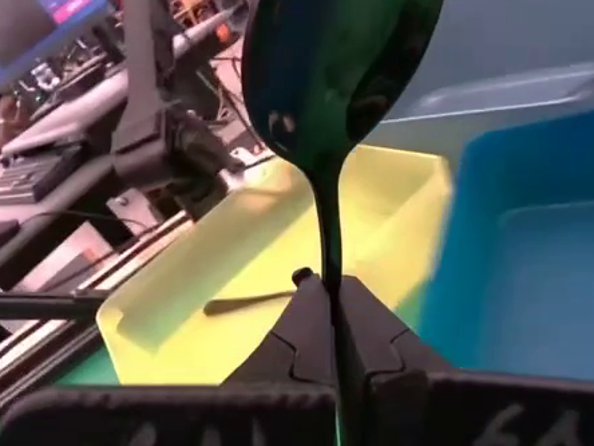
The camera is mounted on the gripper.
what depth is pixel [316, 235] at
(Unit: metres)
0.414 m
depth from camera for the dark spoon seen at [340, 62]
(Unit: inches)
3.3 in
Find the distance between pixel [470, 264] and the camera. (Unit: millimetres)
283 mm
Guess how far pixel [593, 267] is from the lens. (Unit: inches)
10.6 in
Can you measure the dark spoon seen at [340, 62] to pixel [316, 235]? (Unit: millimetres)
332 mm
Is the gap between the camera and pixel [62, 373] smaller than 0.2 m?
no
